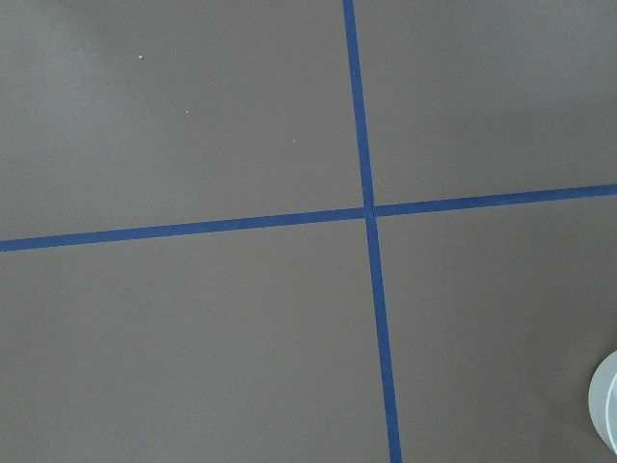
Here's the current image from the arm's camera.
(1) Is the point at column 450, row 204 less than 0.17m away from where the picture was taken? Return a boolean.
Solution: False
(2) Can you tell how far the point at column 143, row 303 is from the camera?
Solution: 0.402m.
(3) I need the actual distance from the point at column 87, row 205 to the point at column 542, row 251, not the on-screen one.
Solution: 0.413m.
